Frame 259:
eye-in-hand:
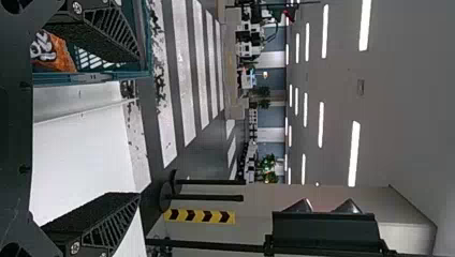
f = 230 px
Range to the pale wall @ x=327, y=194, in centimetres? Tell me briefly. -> That's 282 centimeters.
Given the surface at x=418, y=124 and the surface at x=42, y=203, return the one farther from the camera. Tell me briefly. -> My answer is the surface at x=418, y=124.
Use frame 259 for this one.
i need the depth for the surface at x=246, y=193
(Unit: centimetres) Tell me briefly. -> I'd estimate 297 centimeters.
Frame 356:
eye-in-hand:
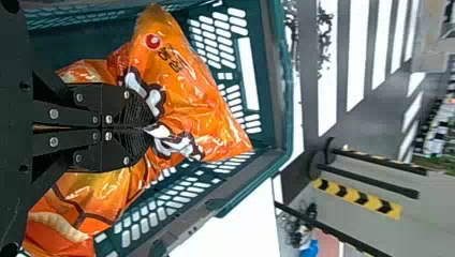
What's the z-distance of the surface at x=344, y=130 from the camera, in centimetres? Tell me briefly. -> About 304 centimeters.
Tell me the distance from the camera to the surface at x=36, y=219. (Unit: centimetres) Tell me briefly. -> 19 centimeters.
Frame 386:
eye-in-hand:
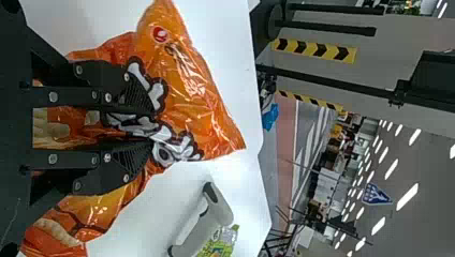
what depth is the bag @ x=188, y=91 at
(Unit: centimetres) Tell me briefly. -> Close to 23 centimeters.
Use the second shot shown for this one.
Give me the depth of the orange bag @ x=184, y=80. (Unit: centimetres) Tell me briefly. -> Close to 24 centimeters.
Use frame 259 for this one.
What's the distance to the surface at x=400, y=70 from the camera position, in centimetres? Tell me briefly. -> Somewhere near 267 centimeters.
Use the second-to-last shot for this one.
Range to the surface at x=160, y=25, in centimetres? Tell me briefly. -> About 23 centimeters from the camera.
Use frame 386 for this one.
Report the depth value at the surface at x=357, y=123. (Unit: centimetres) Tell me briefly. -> It's roughly 1006 centimeters from the lens.
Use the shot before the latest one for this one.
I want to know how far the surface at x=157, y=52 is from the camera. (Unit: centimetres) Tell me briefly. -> Maybe 23 centimeters.
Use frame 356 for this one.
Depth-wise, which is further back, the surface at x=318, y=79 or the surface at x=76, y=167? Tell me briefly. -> The surface at x=318, y=79 is further.
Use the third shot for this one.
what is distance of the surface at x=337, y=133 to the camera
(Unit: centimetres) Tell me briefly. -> Close to 969 centimeters.
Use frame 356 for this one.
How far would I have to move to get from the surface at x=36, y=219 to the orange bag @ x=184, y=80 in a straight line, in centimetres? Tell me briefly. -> Straight line: 18 centimeters.
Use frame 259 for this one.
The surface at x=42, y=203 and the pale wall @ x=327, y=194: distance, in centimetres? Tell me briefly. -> 295 centimeters or so.
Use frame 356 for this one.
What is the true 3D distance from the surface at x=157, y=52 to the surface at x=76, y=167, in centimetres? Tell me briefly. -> 13 centimeters or so.
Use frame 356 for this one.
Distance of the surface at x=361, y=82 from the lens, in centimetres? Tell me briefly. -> The surface at x=361, y=82 sits about 319 centimeters away.
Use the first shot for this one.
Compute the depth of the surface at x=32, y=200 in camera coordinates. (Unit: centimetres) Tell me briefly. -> Approximately 37 centimeters.
